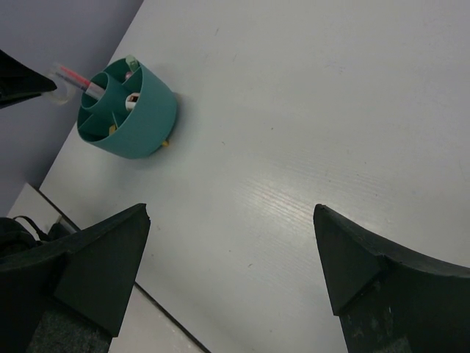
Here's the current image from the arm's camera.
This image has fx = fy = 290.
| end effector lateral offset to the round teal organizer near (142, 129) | left: 14 cm |
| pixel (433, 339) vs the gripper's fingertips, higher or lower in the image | lower |
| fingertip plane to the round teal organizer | 24 cm |
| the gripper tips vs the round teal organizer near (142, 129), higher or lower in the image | lower |
